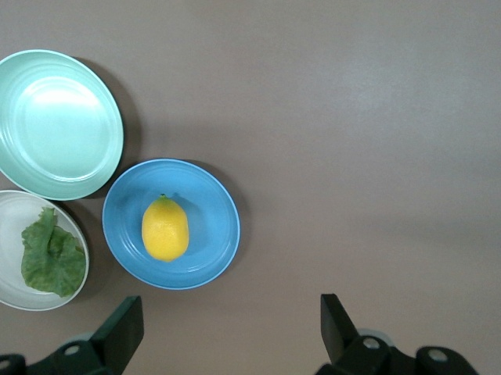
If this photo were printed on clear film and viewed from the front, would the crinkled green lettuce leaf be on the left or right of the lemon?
left
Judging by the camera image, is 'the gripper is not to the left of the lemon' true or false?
true
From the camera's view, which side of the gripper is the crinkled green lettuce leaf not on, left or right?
right
